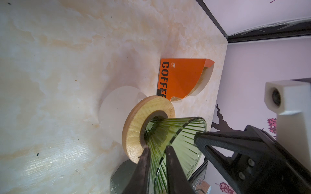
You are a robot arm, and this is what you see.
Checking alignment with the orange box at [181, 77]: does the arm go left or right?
right
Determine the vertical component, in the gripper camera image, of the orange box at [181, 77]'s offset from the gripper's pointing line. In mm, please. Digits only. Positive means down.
-8
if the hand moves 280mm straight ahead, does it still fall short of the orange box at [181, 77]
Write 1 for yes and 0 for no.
0
